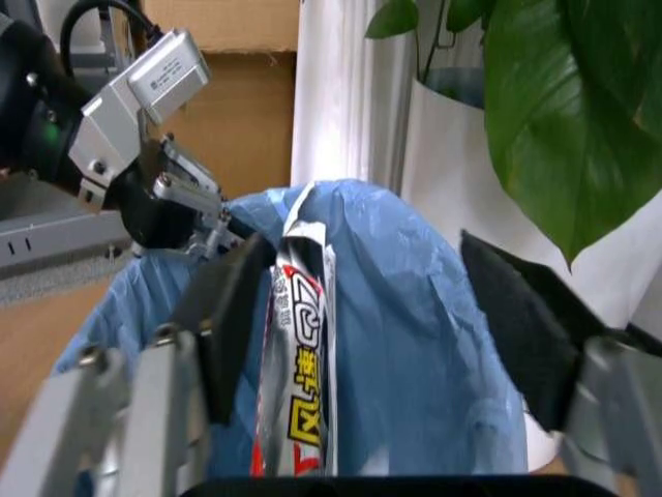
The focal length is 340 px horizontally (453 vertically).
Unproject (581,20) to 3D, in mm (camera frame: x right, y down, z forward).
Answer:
(188, -127, 241)

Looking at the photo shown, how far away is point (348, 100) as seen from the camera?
685mm

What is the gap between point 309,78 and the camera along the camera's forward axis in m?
0.69

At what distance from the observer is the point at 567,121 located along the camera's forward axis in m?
0.25

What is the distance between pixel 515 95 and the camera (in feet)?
0.92

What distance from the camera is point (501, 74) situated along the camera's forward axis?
0.942ft

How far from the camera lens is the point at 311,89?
27.17 inches

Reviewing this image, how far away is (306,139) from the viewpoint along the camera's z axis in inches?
28.54

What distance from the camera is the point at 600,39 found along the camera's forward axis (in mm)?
232

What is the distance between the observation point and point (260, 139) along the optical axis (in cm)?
84.7

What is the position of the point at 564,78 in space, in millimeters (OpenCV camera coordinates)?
(184, -100, 253)

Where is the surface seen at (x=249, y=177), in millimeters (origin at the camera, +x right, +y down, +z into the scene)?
(-207, -145, 889)
